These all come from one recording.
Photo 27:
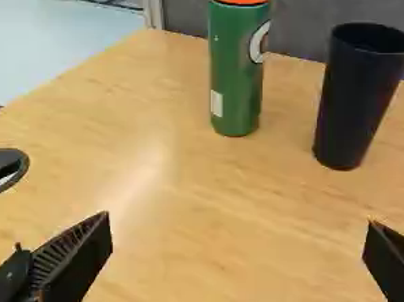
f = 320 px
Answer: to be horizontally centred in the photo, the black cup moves left.
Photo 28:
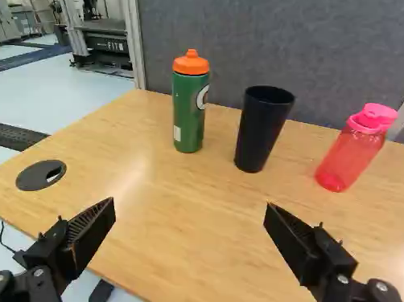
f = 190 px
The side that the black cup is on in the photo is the right.
